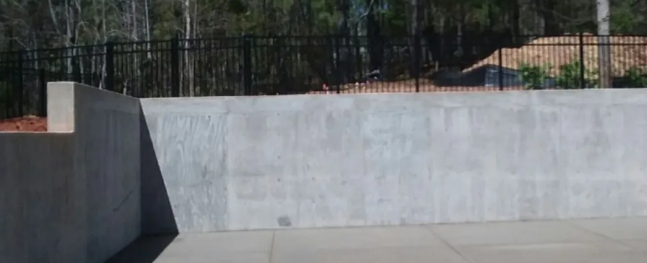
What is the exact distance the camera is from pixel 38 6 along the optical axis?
35.4 metres

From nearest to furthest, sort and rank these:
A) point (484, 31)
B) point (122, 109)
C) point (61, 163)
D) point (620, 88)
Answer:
1. point (61, 163)
2. point (122, 109)
3. point (620, 88)
4. point (484, 31)

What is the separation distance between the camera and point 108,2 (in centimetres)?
2849

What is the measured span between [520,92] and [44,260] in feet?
27.9

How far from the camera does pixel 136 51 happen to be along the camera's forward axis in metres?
14.2

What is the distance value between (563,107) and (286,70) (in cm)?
481

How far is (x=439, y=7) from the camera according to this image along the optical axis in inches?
1222

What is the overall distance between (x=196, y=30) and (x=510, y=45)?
40.4 ft

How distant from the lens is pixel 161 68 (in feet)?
48.1

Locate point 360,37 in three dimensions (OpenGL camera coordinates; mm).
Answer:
(641, 1612, -14773)

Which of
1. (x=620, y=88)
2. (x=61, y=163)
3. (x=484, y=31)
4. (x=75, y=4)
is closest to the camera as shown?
(x=61, y=163)

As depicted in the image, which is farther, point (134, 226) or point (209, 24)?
point (209, 24)

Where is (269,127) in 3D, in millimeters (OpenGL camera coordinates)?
(-859, 57, -13955)

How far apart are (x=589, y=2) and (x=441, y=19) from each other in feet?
18.3

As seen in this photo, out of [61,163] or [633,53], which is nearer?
[61,163]

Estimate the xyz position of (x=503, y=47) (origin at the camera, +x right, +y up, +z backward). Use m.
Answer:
(3.30, 1.54, -15.69)

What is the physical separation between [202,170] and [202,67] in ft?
7.55

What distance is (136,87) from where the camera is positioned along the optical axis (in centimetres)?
1493

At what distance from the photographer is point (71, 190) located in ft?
30.0

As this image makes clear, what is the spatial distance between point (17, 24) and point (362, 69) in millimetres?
22079

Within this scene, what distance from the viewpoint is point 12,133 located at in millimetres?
7499

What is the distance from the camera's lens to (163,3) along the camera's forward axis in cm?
2746

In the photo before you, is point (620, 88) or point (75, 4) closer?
point (620, 88)
